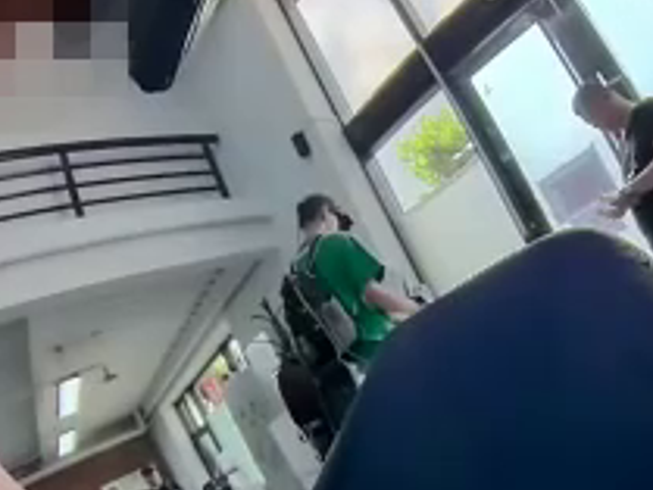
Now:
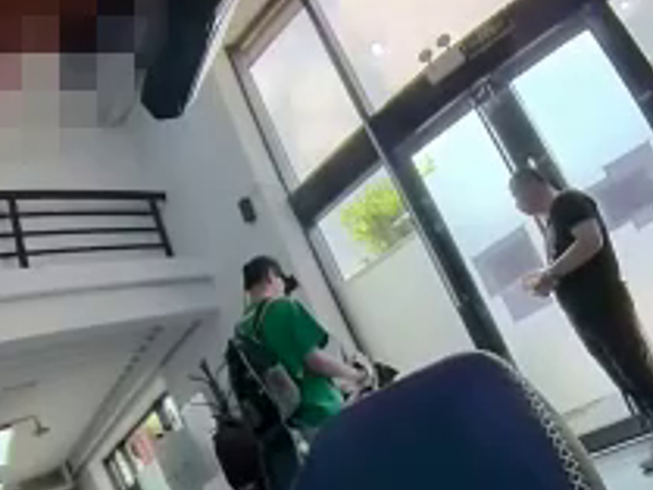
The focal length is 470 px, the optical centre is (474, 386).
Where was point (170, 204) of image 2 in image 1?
[222, 145]
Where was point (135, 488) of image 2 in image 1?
[206, 429]
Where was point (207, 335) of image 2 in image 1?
[268, 274]
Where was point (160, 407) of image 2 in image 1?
[226, 348]
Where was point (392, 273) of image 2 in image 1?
[453, 202]
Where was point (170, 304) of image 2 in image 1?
[227, 245]
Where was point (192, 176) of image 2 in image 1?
[242, 115]
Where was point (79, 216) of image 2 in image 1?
[132, 164]
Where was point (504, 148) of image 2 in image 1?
[570, 62]
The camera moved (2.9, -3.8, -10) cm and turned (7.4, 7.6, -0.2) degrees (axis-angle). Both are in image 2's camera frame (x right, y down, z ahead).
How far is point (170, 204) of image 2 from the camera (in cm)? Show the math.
In image 1: (222, 145)
Lens distortion: too large to triangulate
Depth by eye: about 349.2 cm
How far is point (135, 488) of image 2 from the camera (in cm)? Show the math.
In image 1: (206, 429)
Lens distortion: too large to triangulate
Depth by eye: about 497.6 cm
